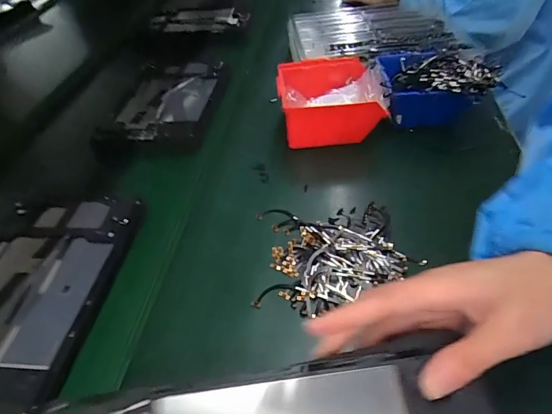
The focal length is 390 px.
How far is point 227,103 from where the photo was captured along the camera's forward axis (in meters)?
0.57

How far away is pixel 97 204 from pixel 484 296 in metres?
0.40

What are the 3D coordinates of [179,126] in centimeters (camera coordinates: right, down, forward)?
(-13.1, -11.0, 53.1)

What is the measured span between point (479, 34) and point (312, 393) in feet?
2.21

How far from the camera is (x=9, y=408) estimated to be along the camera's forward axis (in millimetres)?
294

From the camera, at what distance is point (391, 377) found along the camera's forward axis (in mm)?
209

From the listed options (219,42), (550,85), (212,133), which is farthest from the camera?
(550,85)

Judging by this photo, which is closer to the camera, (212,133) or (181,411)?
(181,411)

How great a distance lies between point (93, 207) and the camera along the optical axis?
44.6 cm

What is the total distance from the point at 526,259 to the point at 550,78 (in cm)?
81.4

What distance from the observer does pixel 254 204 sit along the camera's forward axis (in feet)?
1.81

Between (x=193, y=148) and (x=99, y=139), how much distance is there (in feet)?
0.42

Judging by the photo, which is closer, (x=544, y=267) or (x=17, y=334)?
(x=544, y=267)

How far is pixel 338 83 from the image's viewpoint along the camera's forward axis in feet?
1.88

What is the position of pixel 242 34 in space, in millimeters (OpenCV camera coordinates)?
(-66, -336, 754)

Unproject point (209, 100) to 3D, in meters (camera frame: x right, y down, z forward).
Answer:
(-0.100, -0.160, 0.581)

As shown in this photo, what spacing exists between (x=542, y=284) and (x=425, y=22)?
1.874ft

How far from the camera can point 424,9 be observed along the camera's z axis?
678 millimetres

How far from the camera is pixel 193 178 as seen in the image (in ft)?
1.77

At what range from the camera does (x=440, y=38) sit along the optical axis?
0.60 meters

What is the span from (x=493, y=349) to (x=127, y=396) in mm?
199

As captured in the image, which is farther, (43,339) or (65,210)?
(65,210)

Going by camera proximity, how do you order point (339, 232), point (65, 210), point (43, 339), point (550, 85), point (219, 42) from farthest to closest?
point (550, 85) > point (219, 42) > point (65, 210) > point (339, 232) > point (43, 339)
